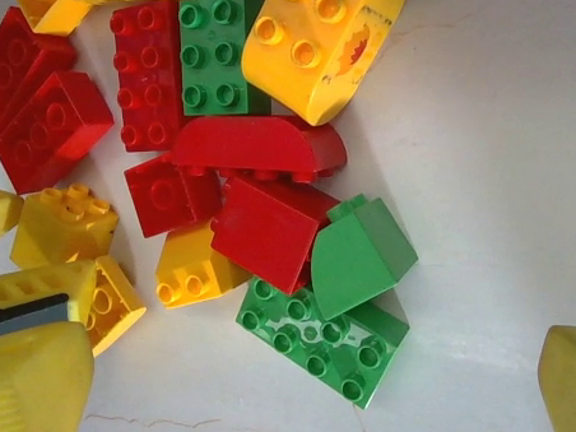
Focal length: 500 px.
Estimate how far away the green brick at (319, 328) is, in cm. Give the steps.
True size ≈ 6.1 cm
Opposite edges: (248, 288), (388, 367)
Size in pixels = √((388 - 248)² + (367 - 288)²) = 161 px
Distance = focal length × true size / size in pixels = 500 × 6.1 / 161 = 18.9 cm
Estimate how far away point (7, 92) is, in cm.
25.5
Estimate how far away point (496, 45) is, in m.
0.17
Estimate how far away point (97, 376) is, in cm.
28.0
